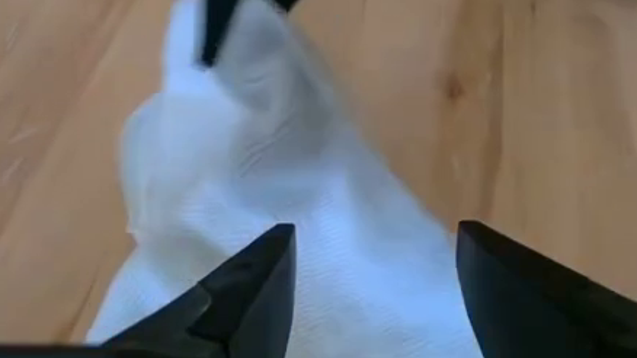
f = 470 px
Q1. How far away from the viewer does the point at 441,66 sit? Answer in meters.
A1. About 0.279 m

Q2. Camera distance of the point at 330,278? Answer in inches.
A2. About 8.4 in

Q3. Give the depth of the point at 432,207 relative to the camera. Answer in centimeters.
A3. About 23.6 cm

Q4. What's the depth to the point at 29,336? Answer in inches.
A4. About 7.3 in

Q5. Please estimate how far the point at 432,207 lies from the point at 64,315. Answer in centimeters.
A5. About 16.9 cm

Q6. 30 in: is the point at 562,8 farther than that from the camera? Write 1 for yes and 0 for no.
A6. 0

